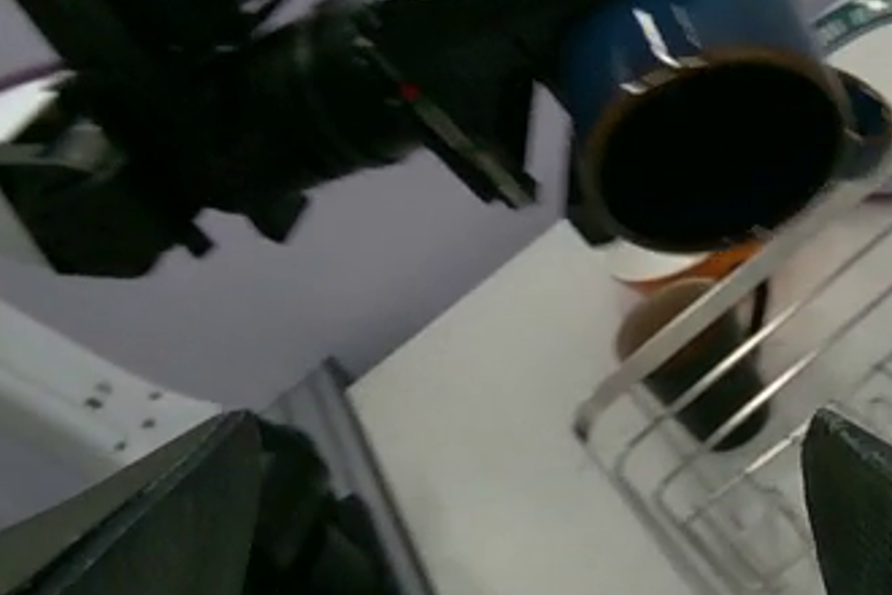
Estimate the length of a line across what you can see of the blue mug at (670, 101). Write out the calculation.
Physical span ≈ 6.3 cm
Endpoints: (576, 172), (797, 6)
Apparent span = √((797 - 576)² + (172 - 6)²) = 276 px
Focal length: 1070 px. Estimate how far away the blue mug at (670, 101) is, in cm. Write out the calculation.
Depth = focal length × physical span / apparent span = 1070 × 6.3 / 276 = 24.4 cm
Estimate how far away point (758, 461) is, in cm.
56.5
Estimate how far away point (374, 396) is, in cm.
84.6
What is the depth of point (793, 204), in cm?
26.6
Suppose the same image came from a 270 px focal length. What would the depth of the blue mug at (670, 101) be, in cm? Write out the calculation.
Depth = focal length × physical span / apparent span = 270 × 6.3 / 276 = 6.2 cm
